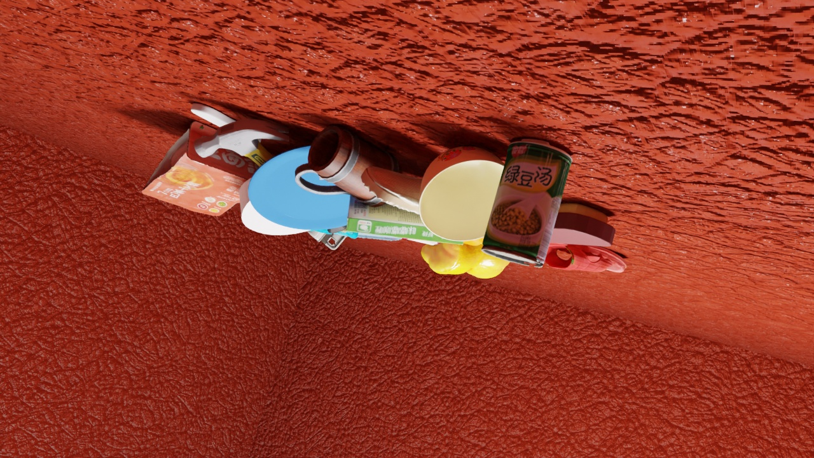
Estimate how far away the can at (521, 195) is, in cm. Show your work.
Endpoints: (542, 140), (510, 262)
Actual size ≈ 13.1 cm
Size in pixels = √((542 - 510)² + (262 - 140)²) = 126 px
Focal length ≈ 580 px
Depth = focal length · actual size / size in pixels = 580 · 13.1 / 126 = 60.3 cm
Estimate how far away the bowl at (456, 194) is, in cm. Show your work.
Endpoints: (462, 147), (462, 242)
Actual size ≈ 11.2 cm
Size in pixels = 242 - 147 = 95 px
Depth = focal length · actual size / size in pixels = 580 · 11.2 / 95 = 68.4 cm
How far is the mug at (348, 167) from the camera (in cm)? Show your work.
Endpoints: (297, 169), (382, 202)
Actual size ≈ 12.8 cm
Size in pixels = √((382 - 297)² + (202 - 169)²) = 91 px
Depth = focal length · actual size / size in pixels = 580 · 12.8 / 91 = 81.6 cm
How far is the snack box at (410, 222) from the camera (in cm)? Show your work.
Endpoints: (347, 219), (462, 242)
Actual size ≈ 17.5 cm
Size in pixels = √((462 - 347)² + (242 - 219)²) = 117 px
Depth = focal length · actual size / size in pixels = 580 · 17.5 / 117 = 86.8 cm
